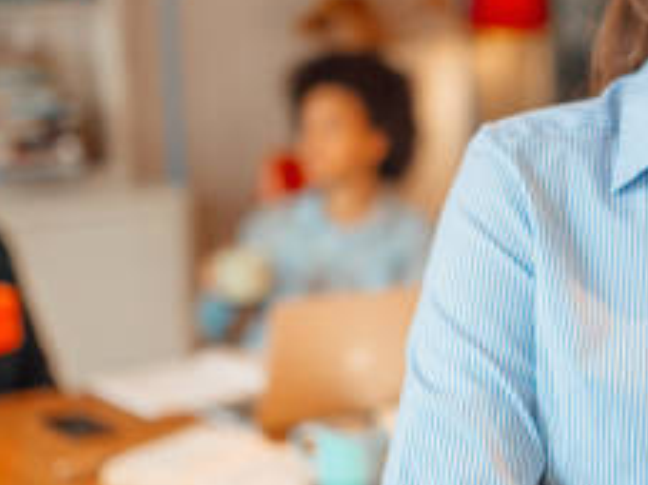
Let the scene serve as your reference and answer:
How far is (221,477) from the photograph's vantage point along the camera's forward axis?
2.12m

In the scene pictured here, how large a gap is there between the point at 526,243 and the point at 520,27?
3.61 meters

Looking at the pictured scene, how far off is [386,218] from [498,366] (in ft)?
7.43

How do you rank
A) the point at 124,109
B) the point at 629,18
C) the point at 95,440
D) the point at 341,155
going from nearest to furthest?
the point at 629,18 < the point at 95,440 < the point at 341,155 < the point at 124,109

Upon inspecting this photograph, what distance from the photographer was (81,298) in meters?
4.19

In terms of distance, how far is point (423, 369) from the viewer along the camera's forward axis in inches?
45.0

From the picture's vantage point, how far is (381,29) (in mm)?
4957

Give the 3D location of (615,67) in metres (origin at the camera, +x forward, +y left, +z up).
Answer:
(1.33, -0.26, 0.16)

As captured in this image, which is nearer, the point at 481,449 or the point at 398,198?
the point at 481,449

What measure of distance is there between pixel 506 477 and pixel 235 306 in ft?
6.90

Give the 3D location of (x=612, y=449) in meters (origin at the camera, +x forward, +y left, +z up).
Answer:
(1.09, -0.21, -0.15)

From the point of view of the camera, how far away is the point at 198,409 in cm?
256

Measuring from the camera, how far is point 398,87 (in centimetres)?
341

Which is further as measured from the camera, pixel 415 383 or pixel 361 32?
pixel 361 32

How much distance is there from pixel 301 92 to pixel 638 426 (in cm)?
242

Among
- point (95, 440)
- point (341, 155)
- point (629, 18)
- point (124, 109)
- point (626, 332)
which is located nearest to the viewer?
point (626, 332)

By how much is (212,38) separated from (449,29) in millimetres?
841

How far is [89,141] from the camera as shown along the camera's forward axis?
465cm

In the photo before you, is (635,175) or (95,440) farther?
(95,440)

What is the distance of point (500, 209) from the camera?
113 cm

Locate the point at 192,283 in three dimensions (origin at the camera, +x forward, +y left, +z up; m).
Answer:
(4.56, 0.39, -0.12)

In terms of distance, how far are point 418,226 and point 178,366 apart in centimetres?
78

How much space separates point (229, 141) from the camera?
4.88m
